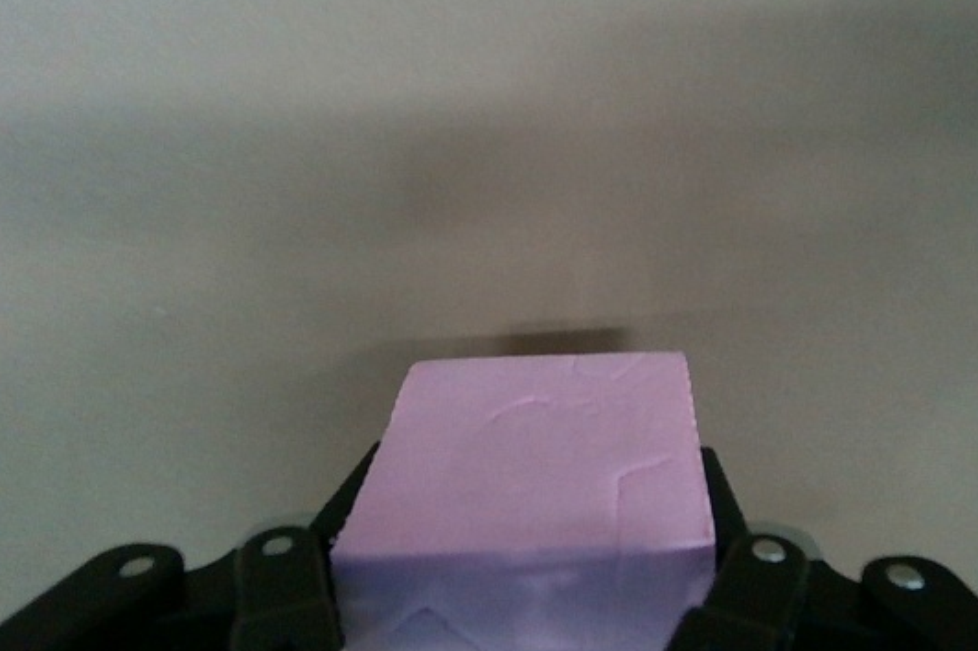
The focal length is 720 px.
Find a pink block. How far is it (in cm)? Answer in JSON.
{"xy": [532, 525], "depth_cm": 11.8}
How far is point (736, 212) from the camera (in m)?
0.184
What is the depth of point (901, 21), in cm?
16.9
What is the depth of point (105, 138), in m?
0.164
